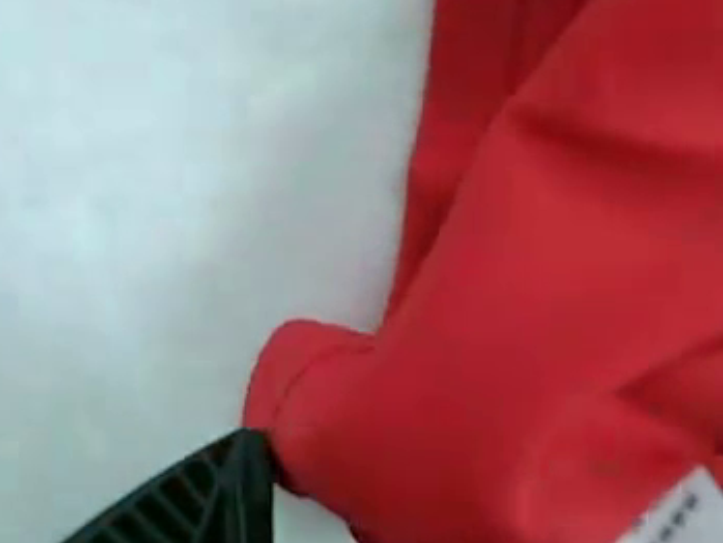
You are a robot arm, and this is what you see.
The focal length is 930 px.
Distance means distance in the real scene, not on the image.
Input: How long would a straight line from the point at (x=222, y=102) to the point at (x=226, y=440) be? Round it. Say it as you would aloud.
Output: Five centimetres.
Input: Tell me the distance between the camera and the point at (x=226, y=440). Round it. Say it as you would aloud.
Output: Thirteen centimetres.
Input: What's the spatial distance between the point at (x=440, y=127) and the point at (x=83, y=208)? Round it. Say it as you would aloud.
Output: Five centimetres.
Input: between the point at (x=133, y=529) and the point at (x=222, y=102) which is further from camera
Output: The point at (x=222, y=102).
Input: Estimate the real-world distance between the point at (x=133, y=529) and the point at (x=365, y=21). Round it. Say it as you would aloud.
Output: Seven centimetres.
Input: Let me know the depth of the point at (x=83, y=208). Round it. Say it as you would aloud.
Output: Thirteen centimetres.
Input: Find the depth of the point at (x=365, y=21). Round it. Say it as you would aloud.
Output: Twelve centimetres.
